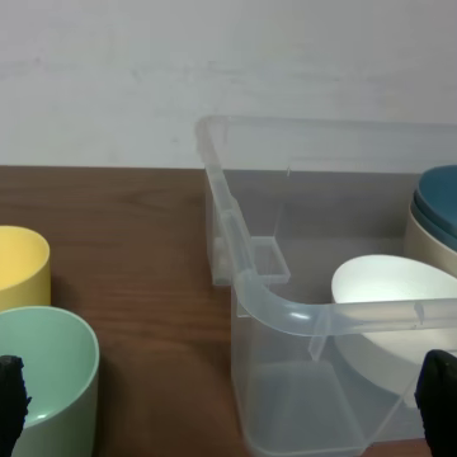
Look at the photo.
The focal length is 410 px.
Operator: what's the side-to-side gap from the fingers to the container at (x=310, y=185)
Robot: Right 9.8cm
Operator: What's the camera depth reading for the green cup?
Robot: 24.6cm
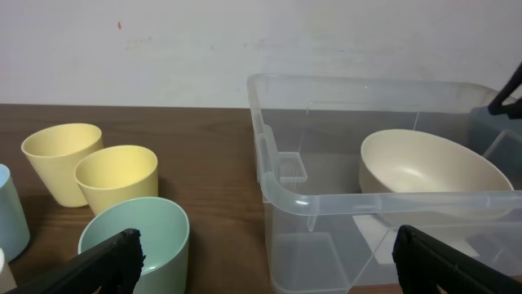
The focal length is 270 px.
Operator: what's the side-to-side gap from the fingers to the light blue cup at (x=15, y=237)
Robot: Left 23.5cm
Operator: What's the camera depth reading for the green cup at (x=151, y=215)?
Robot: 24.6cm
